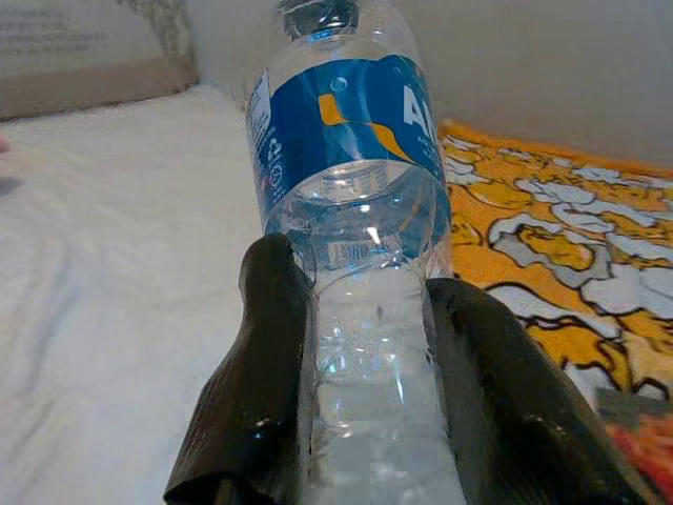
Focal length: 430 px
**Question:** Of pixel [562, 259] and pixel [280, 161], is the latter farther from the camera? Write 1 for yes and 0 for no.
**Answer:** 0

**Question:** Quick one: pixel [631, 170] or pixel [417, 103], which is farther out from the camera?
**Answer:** pixel [631, 170]

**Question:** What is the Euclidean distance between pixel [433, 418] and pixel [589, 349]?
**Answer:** around 388 mm

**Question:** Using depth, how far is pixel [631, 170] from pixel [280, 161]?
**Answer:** around 1282 mm

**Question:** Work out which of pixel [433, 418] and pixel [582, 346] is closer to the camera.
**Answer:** pixel [433, 418]

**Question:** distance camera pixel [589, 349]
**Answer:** around 401 mm

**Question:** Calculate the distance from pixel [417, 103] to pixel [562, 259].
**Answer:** around 544 mm

